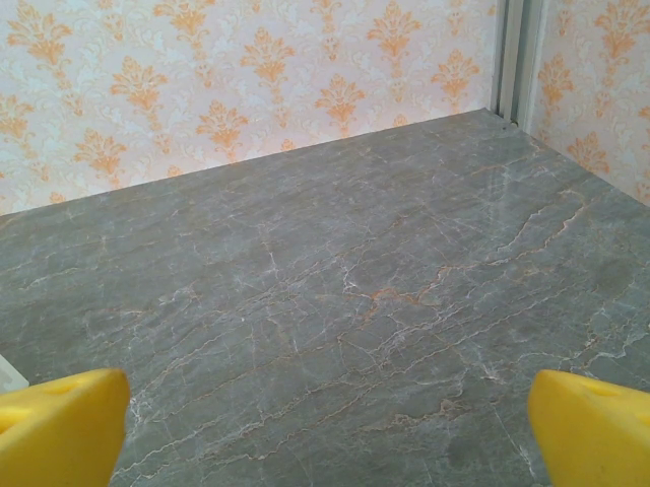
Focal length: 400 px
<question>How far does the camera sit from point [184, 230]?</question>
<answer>Judging by eye, point [184, 230] is 354 mm from the camera.</answer>
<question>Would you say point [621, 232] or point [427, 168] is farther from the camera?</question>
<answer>Between point [621, 232] and point [427, 168], the greater distance from the camera belongs to point [427, 168].</answer>
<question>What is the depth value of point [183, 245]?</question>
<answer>In camera coordinates, point [183, 245] has a depth of 336 mm.</answer>
